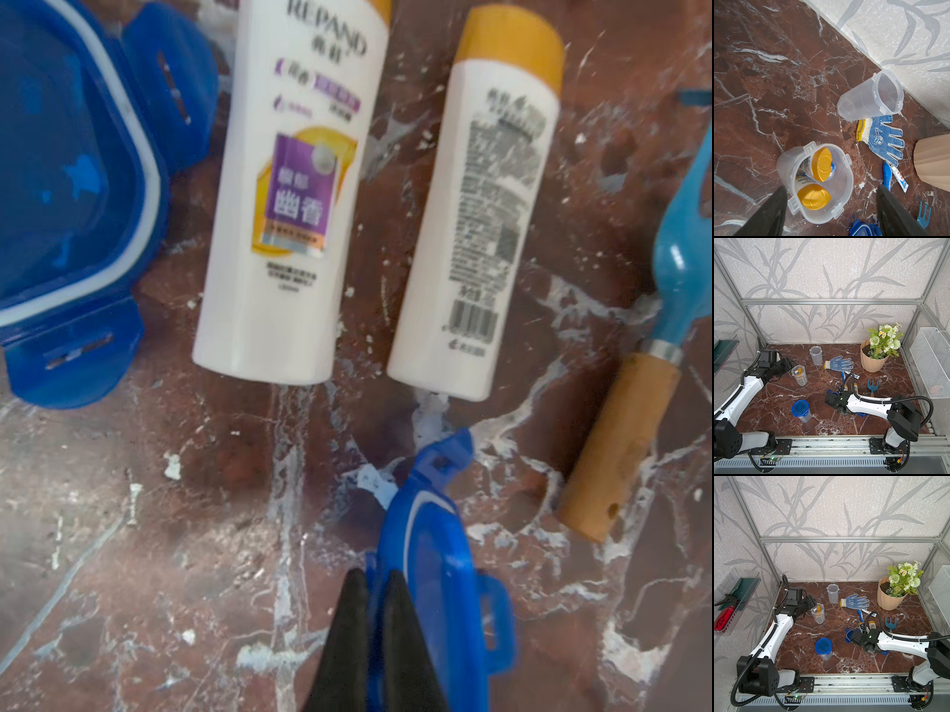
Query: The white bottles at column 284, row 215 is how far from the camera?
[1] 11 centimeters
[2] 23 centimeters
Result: 1
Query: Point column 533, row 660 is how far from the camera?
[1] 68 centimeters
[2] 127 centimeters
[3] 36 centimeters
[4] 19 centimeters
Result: 4
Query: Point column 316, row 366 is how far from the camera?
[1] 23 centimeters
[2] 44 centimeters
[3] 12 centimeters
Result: 3
